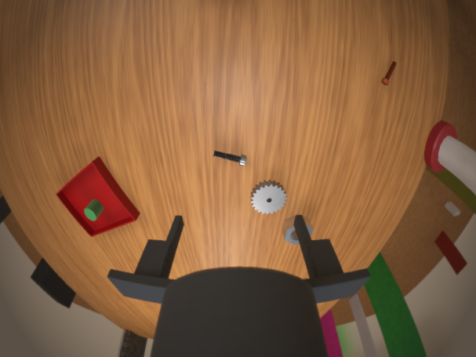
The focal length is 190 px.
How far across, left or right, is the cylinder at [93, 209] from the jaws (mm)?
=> About 217 millimetres to the left, I think.
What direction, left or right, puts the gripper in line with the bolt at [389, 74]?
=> Easy: right.
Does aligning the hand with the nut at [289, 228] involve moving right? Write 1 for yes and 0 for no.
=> 1
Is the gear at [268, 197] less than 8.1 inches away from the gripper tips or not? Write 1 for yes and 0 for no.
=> 1
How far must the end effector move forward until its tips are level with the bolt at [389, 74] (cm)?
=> 9 centimetres or so.
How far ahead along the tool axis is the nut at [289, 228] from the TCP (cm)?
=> Still 8 centimetres.
